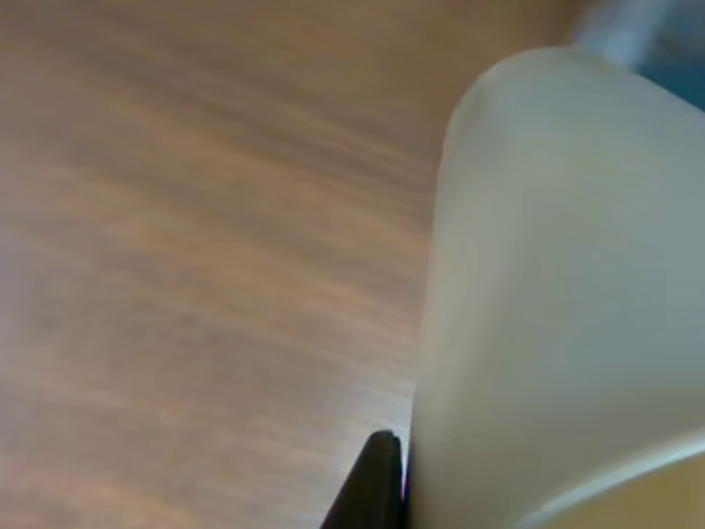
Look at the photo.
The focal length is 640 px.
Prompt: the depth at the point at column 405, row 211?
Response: about 38.4cm

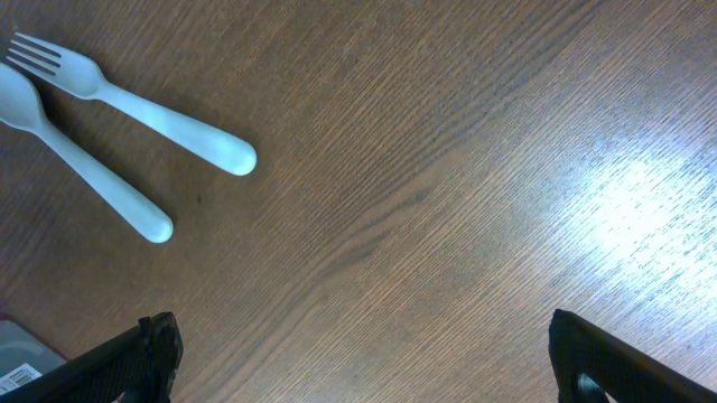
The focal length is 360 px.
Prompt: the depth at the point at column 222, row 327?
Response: about 25.6cm

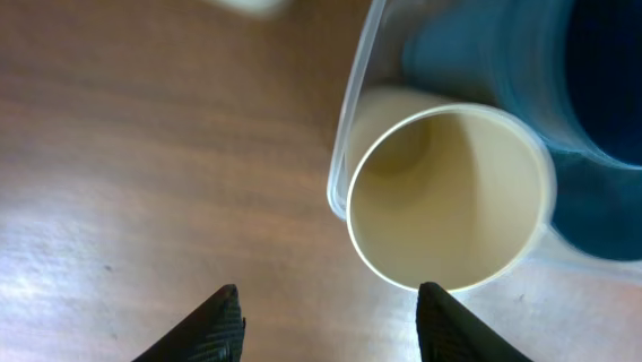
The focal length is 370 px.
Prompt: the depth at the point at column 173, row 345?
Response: about 6.5cm

